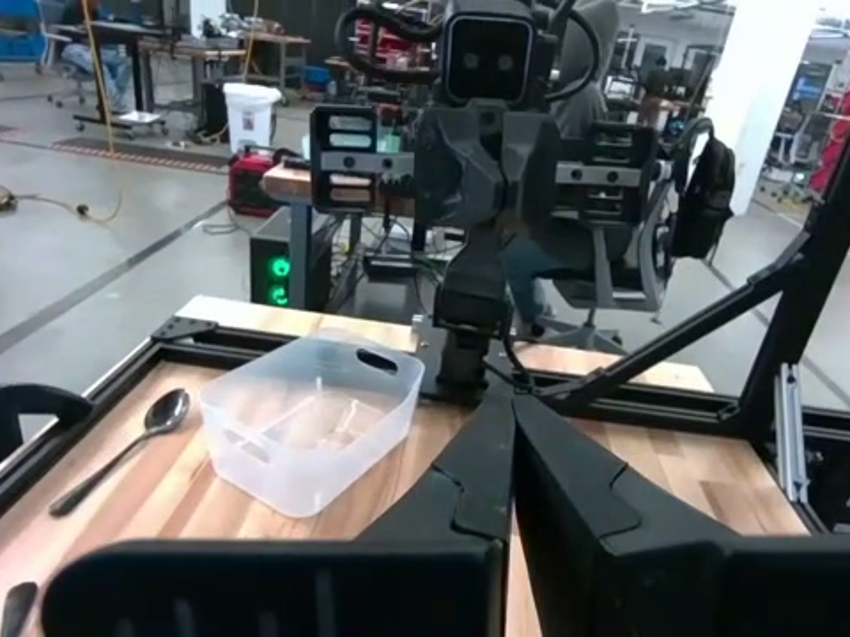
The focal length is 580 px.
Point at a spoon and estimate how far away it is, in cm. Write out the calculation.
Position in the image: (167, 413)
Opposite edges: (65, 516), (186, 394)
Apparent span = sqrt((186 - 65)**2 + (516 - 394)**2) = 172 px
True span ~ 16.5 cm
Depth = focal length * true span / apparent span = 580 * 16.5 / 172 = 55.6 cm
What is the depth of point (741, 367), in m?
2.765
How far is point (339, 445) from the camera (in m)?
0.589
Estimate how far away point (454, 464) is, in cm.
7.5
